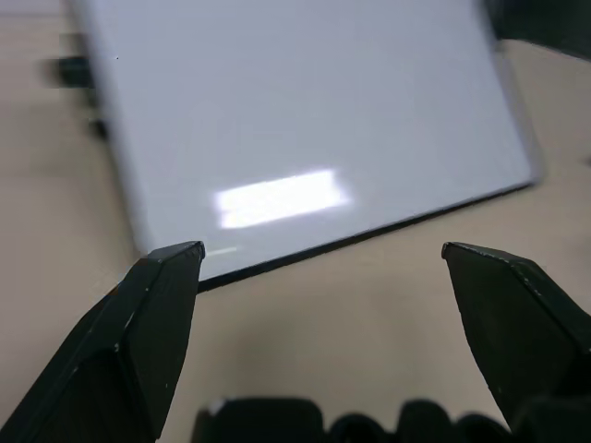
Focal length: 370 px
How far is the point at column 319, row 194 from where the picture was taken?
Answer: 19.1 cm
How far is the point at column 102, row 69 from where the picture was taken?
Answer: 16.3 cm
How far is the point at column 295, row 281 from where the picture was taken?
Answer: 17.4 cm
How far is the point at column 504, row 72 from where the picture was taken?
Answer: 26.1 cm
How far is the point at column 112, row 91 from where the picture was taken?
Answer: 16.3 cm
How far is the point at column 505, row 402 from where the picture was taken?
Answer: 7.5 cm
